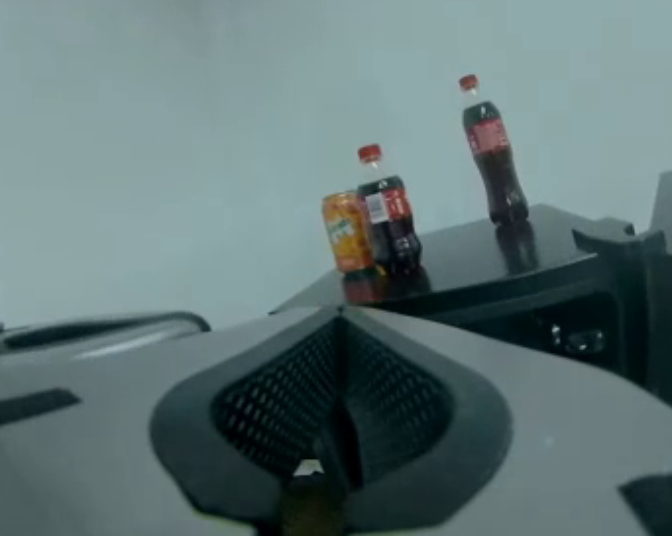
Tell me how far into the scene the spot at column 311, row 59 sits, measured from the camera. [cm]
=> approx. 79.7 cm
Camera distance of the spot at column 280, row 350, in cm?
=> approx. 8.8 cm
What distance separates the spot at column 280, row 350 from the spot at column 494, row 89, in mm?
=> approx. 817 mm
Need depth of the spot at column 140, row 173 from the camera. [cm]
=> approx. 77.0 cm
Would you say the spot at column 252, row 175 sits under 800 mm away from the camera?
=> no
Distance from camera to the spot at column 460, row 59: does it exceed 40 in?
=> no
